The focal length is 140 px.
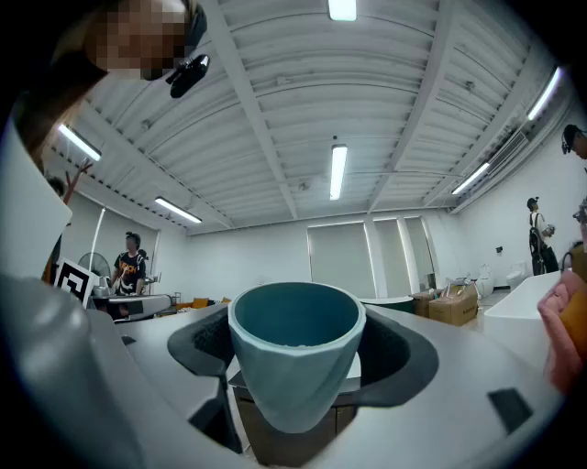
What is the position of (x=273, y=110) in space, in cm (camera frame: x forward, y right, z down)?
(139.7, -26.6, -158.9)

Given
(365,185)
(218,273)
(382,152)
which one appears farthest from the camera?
(218,273)

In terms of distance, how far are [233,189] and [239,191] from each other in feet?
0.534

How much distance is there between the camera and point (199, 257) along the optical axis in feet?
14.493

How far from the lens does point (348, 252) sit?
12.642 feet

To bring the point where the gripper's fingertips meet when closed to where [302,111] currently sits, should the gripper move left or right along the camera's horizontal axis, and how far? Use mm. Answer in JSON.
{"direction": "right", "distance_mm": 102}

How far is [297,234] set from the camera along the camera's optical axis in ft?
13.606

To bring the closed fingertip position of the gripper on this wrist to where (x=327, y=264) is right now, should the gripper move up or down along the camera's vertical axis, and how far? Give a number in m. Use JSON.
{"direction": "down", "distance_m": 0.779}

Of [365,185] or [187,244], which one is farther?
[187,244]

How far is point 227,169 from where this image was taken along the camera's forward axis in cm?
227.9

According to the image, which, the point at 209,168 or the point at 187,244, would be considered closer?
the point at 209,168

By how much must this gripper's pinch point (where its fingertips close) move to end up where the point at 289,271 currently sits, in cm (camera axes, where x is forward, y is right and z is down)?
(376.0, -14.7, 98.3)

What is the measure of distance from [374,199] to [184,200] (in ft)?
15.482

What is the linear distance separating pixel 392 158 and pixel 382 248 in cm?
255.8

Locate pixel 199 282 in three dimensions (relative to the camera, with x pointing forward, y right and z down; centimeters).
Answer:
(415.6, -332.9, 165.7)

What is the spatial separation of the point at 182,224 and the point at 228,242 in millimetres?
2073

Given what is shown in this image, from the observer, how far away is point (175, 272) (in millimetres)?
4015

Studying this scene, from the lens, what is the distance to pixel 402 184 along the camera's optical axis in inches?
112.19

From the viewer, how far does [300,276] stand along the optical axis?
3.795 m

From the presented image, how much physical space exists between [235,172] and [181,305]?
4.328 meters

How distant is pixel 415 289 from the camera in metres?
3.050

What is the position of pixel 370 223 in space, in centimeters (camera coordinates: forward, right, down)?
(388.0, 227.1, -34.3)

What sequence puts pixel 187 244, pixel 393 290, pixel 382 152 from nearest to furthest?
1. pixel 382 152
2. pixel 393 290
3. pixel 187 244

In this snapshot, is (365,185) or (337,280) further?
(337,280)

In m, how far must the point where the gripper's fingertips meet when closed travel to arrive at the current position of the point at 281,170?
2.526

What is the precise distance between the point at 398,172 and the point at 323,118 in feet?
5.676

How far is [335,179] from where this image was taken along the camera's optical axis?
2139 mm
